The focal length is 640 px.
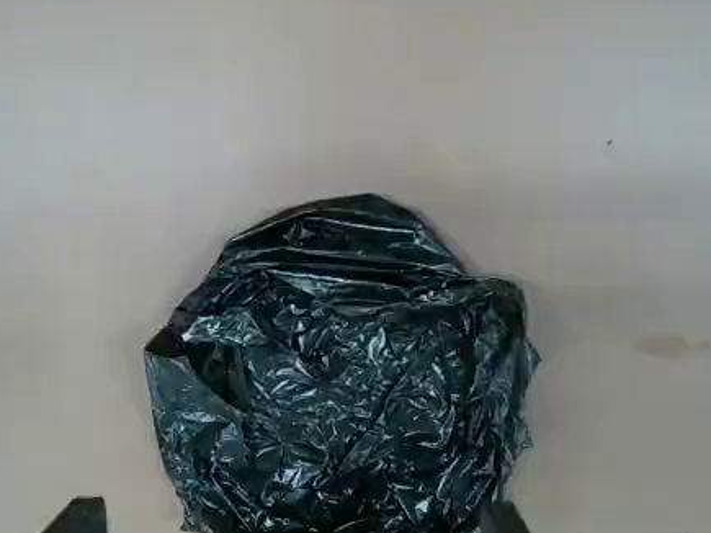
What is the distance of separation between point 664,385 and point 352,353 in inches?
11.65

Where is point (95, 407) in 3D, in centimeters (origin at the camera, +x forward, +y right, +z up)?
(57.3, -24.2, -13.1)

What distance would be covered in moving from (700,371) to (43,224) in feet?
2.002

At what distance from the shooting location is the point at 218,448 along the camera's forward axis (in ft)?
1.877

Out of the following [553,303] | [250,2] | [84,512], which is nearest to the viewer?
[84,512]

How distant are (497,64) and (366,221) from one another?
0.561 feet

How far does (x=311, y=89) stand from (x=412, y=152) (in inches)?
3.95

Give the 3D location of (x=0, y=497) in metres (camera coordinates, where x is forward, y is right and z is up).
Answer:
(0.584, -0.343, -0.223)

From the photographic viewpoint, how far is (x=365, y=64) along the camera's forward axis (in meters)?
0.536

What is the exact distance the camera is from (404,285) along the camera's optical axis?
52.3cm

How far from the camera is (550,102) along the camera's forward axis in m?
0.548

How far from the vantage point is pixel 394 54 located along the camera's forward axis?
536 mm

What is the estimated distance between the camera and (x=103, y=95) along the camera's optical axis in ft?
1.740

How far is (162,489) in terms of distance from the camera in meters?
0.589

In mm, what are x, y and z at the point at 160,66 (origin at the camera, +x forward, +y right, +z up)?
(529, -161, 166)

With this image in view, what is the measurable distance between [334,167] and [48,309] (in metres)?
0.285

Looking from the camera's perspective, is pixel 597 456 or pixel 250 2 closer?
pixel 250 2

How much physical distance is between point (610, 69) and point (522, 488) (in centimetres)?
38.6

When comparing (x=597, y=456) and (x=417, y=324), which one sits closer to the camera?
(x=417, y=324)

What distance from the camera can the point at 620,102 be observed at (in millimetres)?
551

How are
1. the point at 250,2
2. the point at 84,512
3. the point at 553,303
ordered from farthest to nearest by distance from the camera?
the point at 553,303, the point at 250,2, the point at 84,512

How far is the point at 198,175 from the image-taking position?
54.4 cm
